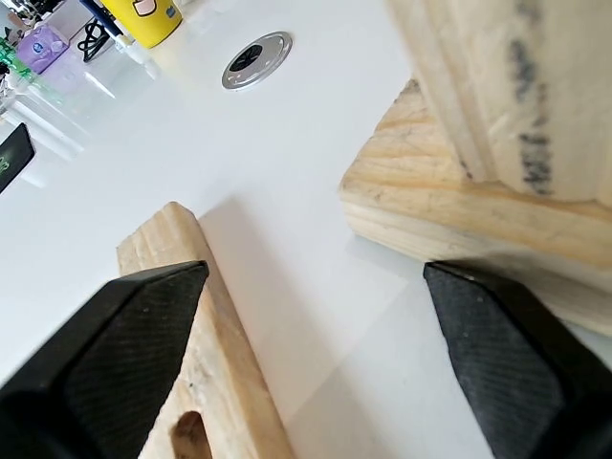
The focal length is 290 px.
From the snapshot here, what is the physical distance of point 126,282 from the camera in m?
0.07

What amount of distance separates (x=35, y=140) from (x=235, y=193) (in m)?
0.48

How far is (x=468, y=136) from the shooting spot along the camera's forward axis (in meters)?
0.06

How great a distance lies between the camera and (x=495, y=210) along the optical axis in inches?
2.72

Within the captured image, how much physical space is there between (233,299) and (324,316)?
0.04 metres

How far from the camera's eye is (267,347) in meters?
0.11

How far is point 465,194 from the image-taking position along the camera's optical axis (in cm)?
7.5

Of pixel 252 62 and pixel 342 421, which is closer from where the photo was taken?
pixel 342 421

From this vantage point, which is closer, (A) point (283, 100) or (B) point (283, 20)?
(A) point (283, 100)

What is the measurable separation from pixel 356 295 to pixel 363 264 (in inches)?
0.47

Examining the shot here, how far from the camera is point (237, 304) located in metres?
0.12

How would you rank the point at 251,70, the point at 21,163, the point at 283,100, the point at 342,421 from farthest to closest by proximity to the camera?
the point at 21,163 > the point at 251,70 > the point at 283,100 > the point at 342,421

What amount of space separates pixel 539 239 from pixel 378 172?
0.05 meters

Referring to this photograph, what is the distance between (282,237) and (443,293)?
7.1cm

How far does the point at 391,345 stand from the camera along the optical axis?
8.9cm

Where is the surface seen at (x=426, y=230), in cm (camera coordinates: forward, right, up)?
(8.1, 3.2, 0.5)

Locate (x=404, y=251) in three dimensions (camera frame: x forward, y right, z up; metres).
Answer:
(0.098, 0.031, -0.001)

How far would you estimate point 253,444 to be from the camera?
2.98 inches

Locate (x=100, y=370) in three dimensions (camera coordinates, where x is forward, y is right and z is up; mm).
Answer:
(53, -38, -22)

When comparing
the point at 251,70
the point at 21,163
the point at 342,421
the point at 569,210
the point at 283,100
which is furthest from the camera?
the point at 21,163

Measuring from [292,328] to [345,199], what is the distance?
0.165 ft

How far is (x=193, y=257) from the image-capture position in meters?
0.12
